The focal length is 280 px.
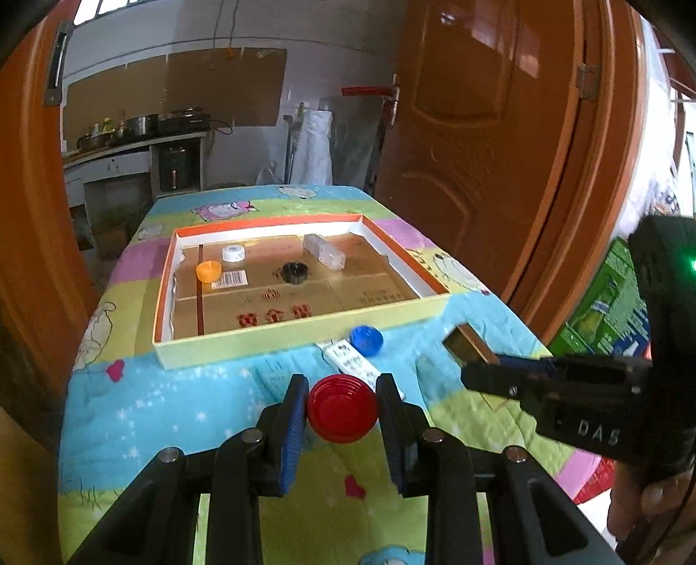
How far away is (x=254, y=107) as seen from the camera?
67.86 inches

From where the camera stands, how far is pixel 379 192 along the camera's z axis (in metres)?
1.253

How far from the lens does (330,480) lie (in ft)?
0.493

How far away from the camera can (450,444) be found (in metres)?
0.066

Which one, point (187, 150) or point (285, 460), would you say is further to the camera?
point (187, 150)

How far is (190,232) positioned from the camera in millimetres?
353

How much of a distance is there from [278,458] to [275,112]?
89.83 inches

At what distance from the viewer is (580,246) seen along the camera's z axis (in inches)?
18.12

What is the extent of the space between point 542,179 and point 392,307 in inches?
20.79

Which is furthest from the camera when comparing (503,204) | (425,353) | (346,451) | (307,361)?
(503,204)

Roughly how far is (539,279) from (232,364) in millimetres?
677

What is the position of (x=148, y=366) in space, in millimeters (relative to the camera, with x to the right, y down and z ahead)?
(-175, 69, 191)

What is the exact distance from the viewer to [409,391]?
0.728 ft

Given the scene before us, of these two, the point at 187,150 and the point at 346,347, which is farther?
the point at 187,150

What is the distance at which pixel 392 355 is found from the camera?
254mm

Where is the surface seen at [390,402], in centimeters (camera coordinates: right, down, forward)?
(1.5, 4.1, 9.0)

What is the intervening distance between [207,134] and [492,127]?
1.523 meters
